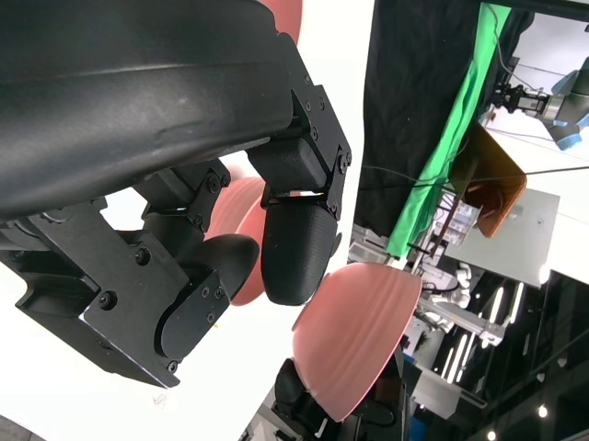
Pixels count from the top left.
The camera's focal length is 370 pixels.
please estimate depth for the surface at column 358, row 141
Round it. 62 cm
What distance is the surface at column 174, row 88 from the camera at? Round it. 6 cm
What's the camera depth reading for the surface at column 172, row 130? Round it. 6 cm
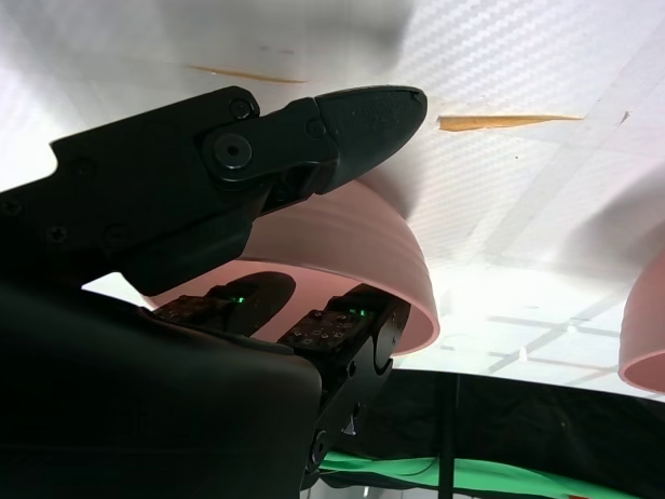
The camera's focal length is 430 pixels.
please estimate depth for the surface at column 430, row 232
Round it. 20 cm
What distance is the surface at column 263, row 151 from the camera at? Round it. 8 cm
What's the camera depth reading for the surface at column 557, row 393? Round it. 73 cm
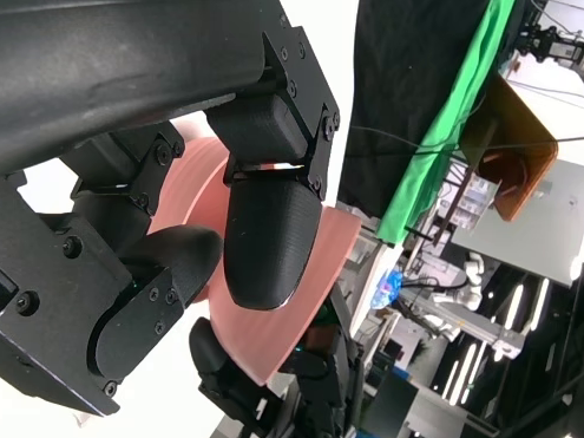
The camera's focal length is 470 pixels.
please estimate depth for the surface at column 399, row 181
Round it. 110 cm
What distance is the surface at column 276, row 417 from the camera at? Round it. 30 cm
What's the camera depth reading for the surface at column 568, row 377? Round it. 383 cm
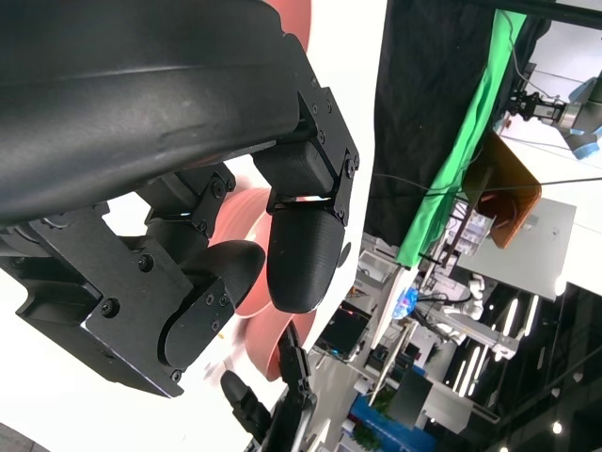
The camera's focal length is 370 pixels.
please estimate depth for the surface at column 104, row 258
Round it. 7 cm
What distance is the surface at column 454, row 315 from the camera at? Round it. 286 cm
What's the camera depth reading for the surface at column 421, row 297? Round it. 298 cm
